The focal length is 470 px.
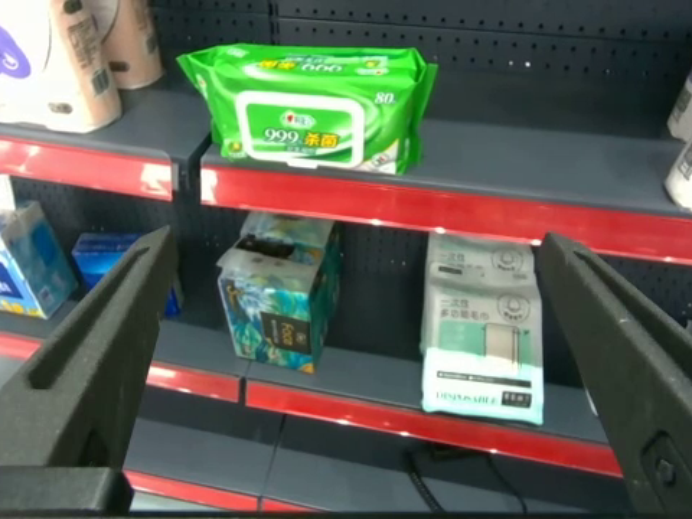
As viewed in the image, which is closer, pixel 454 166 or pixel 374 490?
pixel 454 166

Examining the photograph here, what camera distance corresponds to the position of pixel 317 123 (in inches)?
16.23

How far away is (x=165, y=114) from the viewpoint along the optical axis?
52.4 cm

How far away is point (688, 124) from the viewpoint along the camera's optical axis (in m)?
0.512

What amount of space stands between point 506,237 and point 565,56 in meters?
0.318

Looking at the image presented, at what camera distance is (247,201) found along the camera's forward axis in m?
0.466

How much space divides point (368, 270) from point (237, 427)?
450mm

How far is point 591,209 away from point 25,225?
76.4cm

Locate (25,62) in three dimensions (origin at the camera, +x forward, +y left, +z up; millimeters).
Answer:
(440, 306, 188)

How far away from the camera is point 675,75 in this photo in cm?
60.6

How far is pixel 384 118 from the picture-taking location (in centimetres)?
40.8

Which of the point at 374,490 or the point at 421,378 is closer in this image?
the point at 421,378

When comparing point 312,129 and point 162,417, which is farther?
point 162,417

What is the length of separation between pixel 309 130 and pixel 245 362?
437mm

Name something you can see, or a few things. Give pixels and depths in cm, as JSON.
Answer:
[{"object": "green wipes pack", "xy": [303, 107], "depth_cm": 40.2}]

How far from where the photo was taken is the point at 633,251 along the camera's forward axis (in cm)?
43.6

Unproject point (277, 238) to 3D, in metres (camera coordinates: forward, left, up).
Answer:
(0.694, 0.101, 0.030)

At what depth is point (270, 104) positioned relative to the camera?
40.4 centimetres
